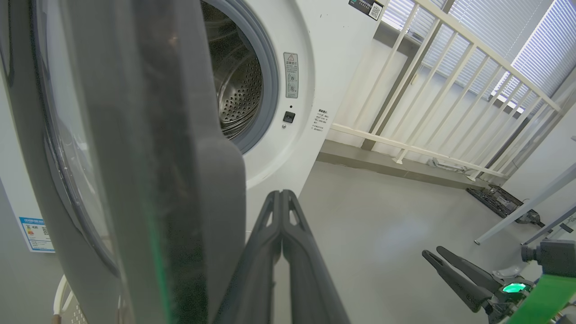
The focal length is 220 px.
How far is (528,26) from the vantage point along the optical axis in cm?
126.7

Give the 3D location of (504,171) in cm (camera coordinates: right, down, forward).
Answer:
(206.9, 13.0, 202.7)

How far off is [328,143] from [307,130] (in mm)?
1128

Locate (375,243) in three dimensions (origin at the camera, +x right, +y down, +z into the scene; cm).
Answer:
(37.4, 36.2, 92.8)

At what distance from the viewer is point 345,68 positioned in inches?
16.05

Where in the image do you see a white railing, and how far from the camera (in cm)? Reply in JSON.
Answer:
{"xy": [427, 90], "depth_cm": 142.4}

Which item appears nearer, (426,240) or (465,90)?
(426,240)

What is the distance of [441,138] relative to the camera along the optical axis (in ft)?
5.577

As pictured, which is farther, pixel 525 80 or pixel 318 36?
pixel 525 80

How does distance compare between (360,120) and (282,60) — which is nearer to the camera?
(282,60)

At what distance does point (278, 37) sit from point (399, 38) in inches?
42.97

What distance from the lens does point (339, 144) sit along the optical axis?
1.625 m

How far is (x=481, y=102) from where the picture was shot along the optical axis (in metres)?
1.545

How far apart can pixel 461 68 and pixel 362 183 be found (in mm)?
953

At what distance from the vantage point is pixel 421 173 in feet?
5.632

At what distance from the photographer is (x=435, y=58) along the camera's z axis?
130.0 cm

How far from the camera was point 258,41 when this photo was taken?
14.10 inches

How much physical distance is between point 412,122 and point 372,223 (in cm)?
91.2
